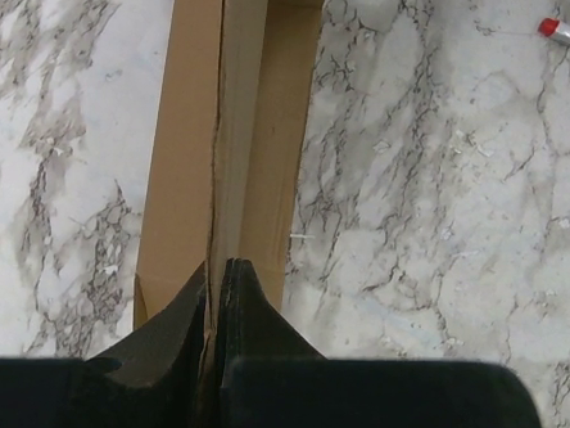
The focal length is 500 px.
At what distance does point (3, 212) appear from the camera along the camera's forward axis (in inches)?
12.70

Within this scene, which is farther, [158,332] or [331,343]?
[331,343]

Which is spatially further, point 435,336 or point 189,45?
point 435,336

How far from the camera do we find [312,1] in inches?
12.37

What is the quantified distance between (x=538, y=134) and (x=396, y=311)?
0.471 feet

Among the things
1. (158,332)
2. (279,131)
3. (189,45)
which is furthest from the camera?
(279,131)

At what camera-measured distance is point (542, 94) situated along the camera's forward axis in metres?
0.33

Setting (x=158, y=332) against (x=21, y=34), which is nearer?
(x=158, y=332)

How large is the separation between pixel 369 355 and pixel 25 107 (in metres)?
0.28

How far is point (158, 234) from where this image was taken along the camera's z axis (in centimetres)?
22.3

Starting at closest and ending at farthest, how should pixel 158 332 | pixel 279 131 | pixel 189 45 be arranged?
pixel 158 332 → pixel 189 45 → pixel 279 131

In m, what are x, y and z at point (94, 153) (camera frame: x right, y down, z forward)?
(-0.126, -0.040, 0.324)

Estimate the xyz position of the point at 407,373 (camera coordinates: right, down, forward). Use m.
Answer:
(0.008, 0.011, 0.034)

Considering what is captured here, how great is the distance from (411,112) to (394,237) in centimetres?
8.0

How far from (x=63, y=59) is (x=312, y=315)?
23.6cm

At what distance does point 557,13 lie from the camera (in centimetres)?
32.9

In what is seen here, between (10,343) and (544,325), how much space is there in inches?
13.52

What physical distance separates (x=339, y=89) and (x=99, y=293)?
20.5cm

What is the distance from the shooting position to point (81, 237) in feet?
1.06

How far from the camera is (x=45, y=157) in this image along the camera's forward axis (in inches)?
12.75

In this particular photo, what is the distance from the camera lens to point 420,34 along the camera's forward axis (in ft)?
1.08

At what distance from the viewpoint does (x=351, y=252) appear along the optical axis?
0.32 m

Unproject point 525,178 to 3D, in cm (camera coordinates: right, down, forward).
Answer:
(15.1, -2.3, 32.6)
